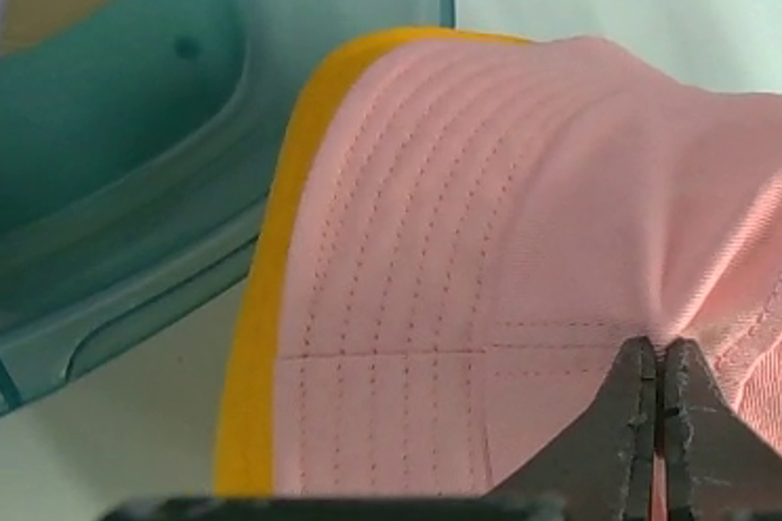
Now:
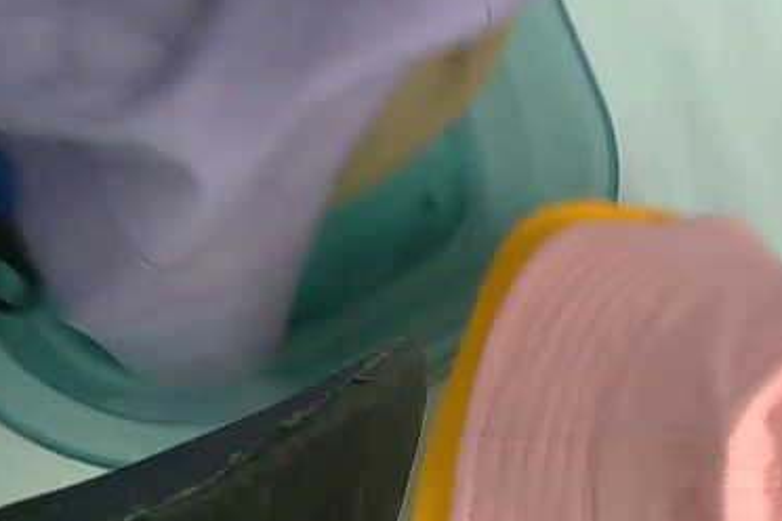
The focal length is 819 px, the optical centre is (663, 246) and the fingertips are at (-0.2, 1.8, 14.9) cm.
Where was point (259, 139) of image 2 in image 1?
out of view
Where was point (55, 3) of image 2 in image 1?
out of view
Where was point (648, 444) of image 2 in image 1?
[554, 350]
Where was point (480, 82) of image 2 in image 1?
out of view
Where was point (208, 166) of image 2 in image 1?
out of view
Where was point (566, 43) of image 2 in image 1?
out of view
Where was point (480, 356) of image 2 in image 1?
[290, 237]
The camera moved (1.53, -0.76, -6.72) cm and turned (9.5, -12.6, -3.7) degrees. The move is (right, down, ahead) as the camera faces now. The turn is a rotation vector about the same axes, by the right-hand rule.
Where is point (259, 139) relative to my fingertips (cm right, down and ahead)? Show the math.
Same point in image 1: out of view, so can't triangulate
Estimated depth ≈ 21.2 cm
Right of the camera = (x − centre x) × depth / focal length = (259 − 663) × 21.2 / 819 = -10.5 cm
Down from the camera = (y − centre y) × depth / focal length = (139 − 246) × 21.2 / 819 = -2.8 cm
From the fingertips = (right, down, depth) − fingertips = (-10.5, -2.8, 21.2) − (-0.2, 1.8, 14.9) = (-10.3, -4.6, 6.3) cm
Would closing now pinch that exact spot? no
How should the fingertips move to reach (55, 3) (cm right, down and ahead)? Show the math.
Same point in image 1: out of view, so can't triangulate
Estimated depth ≈ 23.2 cm
Right of the camera ≈ -17.4 cm
Down from the camera ≈ -6.9 cm
From the fingertips = (right, down, depth) − fingertips = (-17.4, -6.9, 23.2) − (-0.2, 1.8, 14.9) = (-17.2, -8.7, 8.3) cm
Would closing now pinch that exact spot? no
